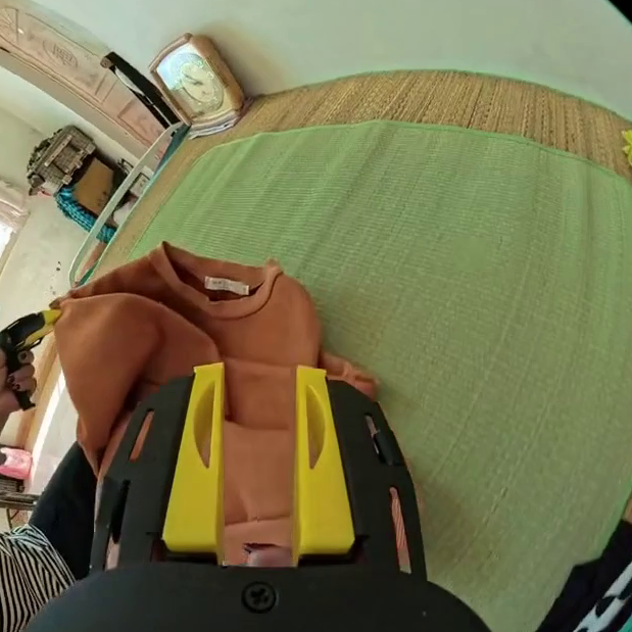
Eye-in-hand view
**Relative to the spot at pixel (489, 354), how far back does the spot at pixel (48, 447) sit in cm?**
About 162.5cm

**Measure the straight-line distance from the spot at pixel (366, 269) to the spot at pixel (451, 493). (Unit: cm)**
About 28.6cm

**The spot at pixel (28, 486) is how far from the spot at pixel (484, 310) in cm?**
About 430.8cm

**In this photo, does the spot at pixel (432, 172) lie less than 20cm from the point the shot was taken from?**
No

